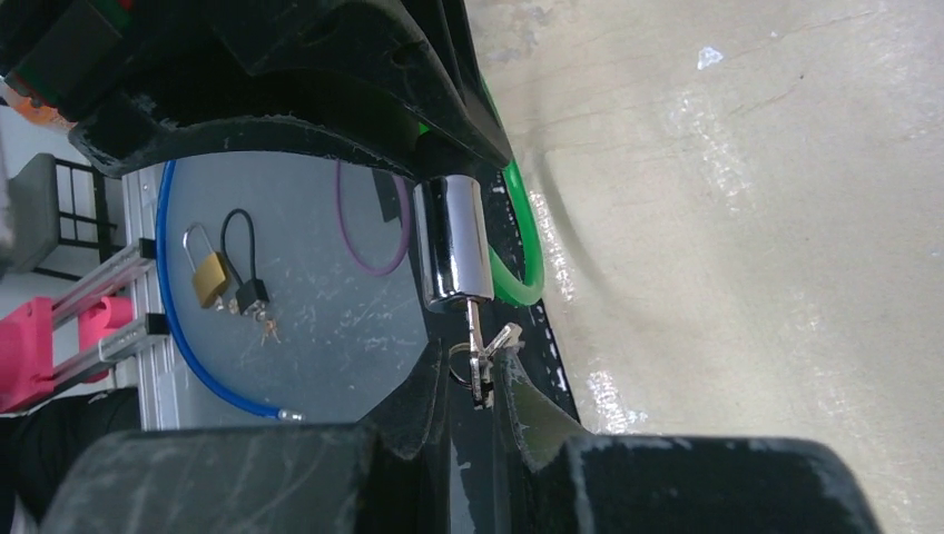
If the camera fired its flash, would the padlock catch less of that light than the cylinder @ (446, 197)? Yes
If the cylinder @ (446, 197) is dragged toward the padlock, which side of the cylinder @ (446, 197) trails, left or right? Right
Is it true that the cylinder @ (446, 197) is closer to the camera than the padlock? Yes
If the cylinder @ (446, 197) and the padlock were packed in a box in reverse order from how the photo shows them, which side would the padlock be on, left or right? Right
